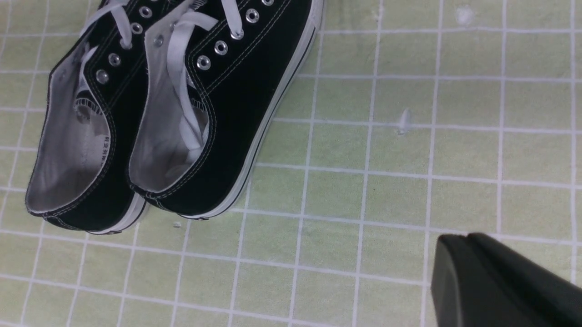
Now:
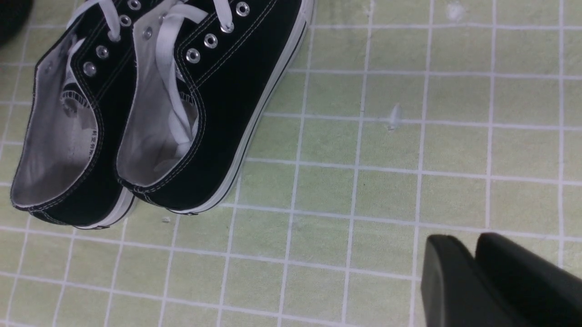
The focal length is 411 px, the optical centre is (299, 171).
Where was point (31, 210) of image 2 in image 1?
[45, 215]
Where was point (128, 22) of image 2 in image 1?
[139, 30]
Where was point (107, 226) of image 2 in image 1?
[119, 231]
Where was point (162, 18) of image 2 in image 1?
[173, 26]
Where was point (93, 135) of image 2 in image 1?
[106, 141]
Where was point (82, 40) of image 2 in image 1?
[95, 48]
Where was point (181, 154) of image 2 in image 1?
[192, 160]
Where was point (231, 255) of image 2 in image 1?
[241, 260]
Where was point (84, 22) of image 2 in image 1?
[97, 30]
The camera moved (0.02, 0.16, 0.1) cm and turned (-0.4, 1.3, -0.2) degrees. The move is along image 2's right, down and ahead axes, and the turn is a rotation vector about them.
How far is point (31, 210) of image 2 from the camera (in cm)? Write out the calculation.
In image 1: (45, 215)
Lens distortion: small
Corrected for the turn = (45, 215) rotated by (0.4, -1.3, 0.2) degrees = (32, 212)
Disparity in y = 212 - 210 = 2 px, too small to triangulate
Depth by eye ≈ 28.8 cm
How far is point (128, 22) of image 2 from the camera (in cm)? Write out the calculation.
In image 1: (139, 30)
Lens distortion: small
Corrected for the turn = (139, 30) rotated by (0.4, -1.3, 0.2) degrees = (128, 25)
Disparity in y = 25 - 22 = 3 px, too small to triangulate
Depth by eye ≈ 31.4 cm
